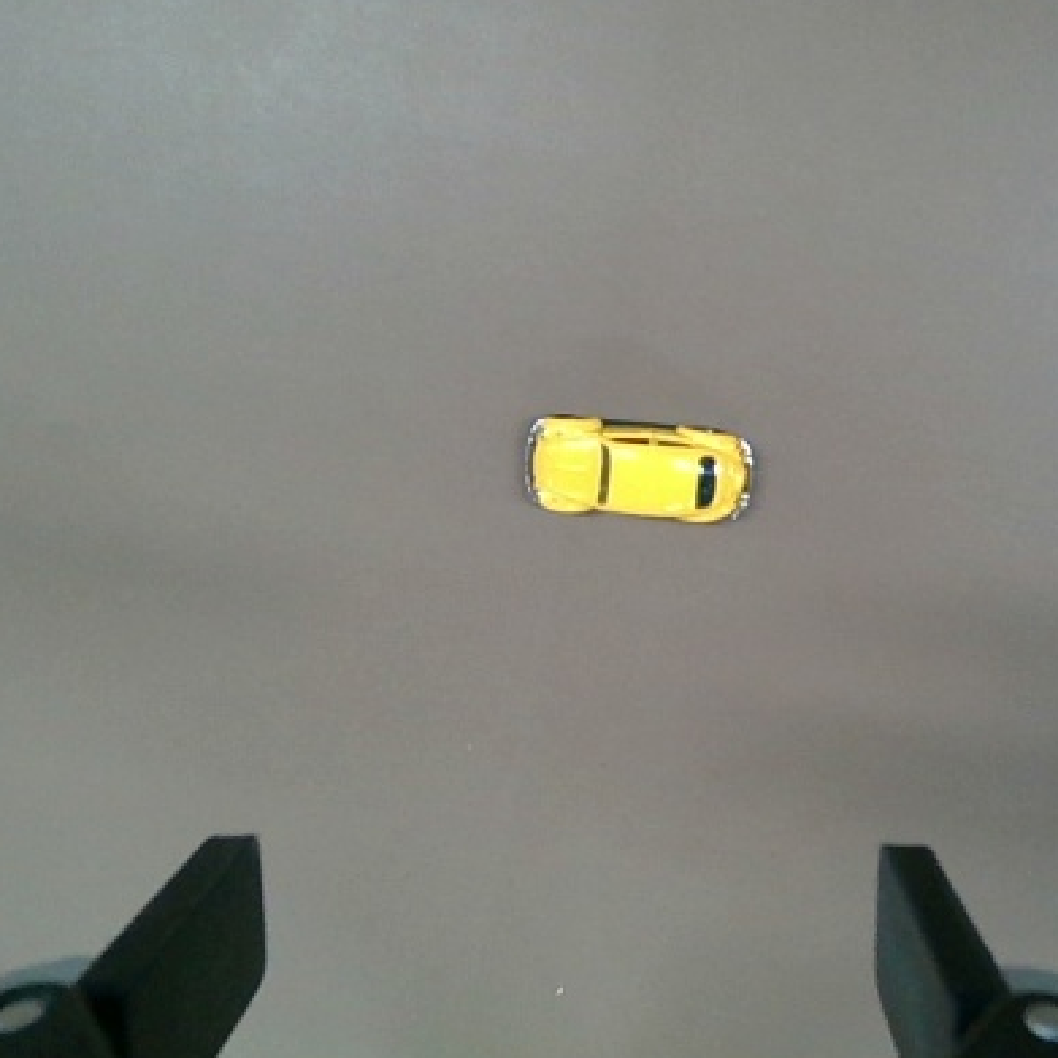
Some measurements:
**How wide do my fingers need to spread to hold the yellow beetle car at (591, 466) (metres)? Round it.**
A grasp on the yellow beetle car at (591, 466) requires a jaw opening of about 0.05 metres.

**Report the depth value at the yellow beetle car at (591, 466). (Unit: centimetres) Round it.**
The distance from the camera to the yellow beetle car at (591, 466) is 51 centimetres.

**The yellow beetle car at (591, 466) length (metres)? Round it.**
Measured end to end, the yellow beetle car at (591, 466) is approximately 0.11 metres.

